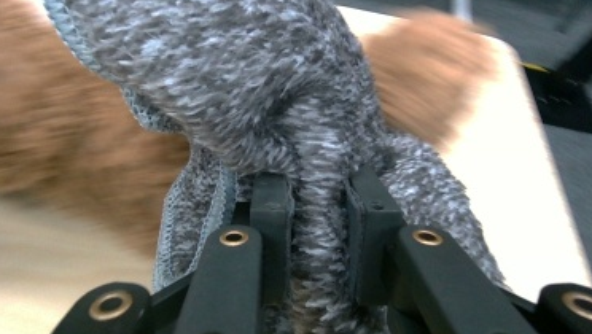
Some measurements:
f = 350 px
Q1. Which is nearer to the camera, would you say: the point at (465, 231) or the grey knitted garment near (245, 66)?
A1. the grey knitted garment near (245, 66)

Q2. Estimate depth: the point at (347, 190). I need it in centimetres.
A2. around 8.7 cm

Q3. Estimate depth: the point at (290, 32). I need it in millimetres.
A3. around 77 mm

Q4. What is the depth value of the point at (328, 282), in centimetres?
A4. around 8.4 cm

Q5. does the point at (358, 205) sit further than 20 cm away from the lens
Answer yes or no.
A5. no

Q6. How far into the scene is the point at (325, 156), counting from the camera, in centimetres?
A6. around 8.8 cm

